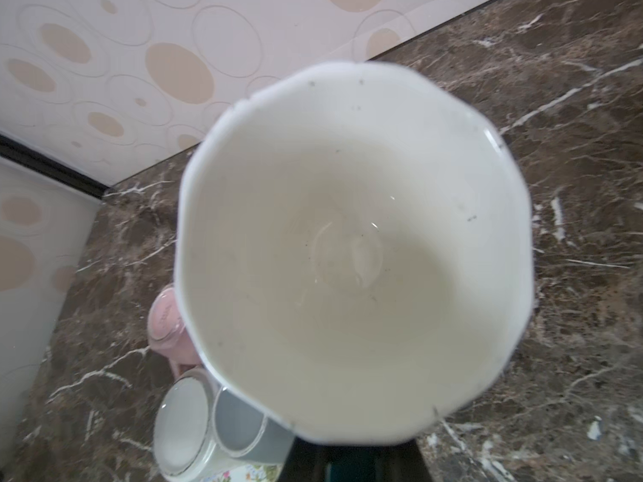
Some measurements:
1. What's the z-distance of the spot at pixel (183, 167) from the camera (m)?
0.610 meters.
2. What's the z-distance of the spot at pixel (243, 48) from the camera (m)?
0.477 meters.
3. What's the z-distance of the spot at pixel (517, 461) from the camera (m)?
0.192 meters.
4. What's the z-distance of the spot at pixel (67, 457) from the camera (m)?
0.473 meters.
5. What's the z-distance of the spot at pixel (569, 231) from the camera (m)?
0.220 meters.
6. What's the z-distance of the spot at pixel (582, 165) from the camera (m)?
0.230 meters.
